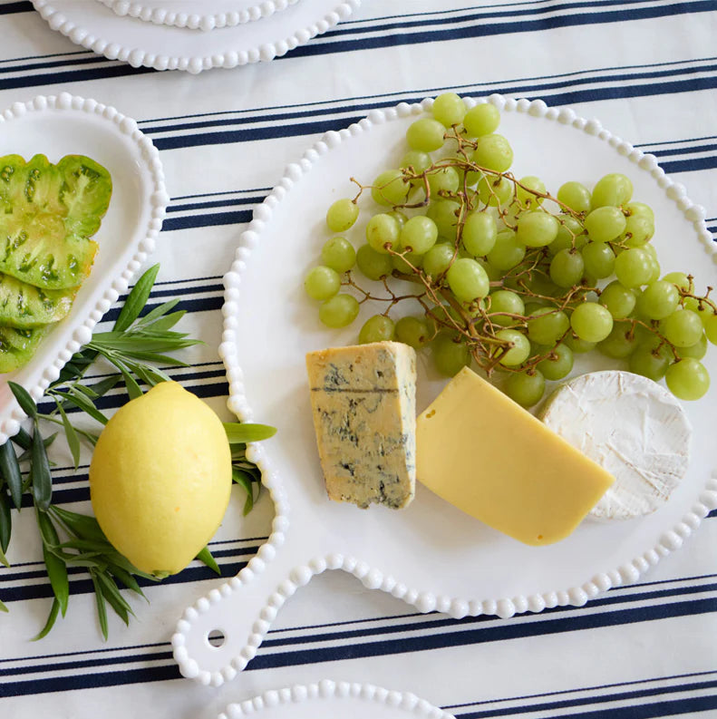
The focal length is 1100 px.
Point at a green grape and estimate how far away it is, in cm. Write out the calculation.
Pixel: (688, 379)
Edge pixels: (667, 370), (709, 388)
Span in the image = √((709 − 667)² + (388 − 370)²) = 46 px
Real span ≈ 2.2 cm
Distance from the camera = focal length × real span / span in the image = 1100 × 2.2 / 46 = 52.6 cm
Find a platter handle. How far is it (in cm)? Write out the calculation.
Pixel: (245, 607)
Edge pixels: (183, 675), (306, 539)
Span in the image = √((306 − 183)² + (675 − 539)²) = 183 px
Real span ≈ 9.0 cm
Distance from the camera = focal length × real span / span in the image = 1100 × 9.0 / 183 = 54.1 cm
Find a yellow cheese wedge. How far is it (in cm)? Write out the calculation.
Pixel: (503, 463)
Edge pixels: (425, 411), (583, 516)
Span in the image = √((583 − 425)² + (516 − 411)²) = 190 px
Real span ≈ 9.2 cm
Distance from the camera = focal length × real span / span in the image = 1100 × 9.2 / 190 = 53.3 cm
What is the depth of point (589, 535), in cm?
55.2
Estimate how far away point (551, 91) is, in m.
0.605
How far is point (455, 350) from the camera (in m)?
0.544
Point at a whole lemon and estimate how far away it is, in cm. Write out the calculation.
Pixel: (160, 478)
Edge pixels: (151, 572), (171, 382)
Span in the image = √((171 − 151)² + (572 − 382)²) = 191 px
Real span ≈ 8.7 cm
Distance from the camera = focal length × real span / span in the image = 1100 × 8.7 / 191 = 50.1 cm
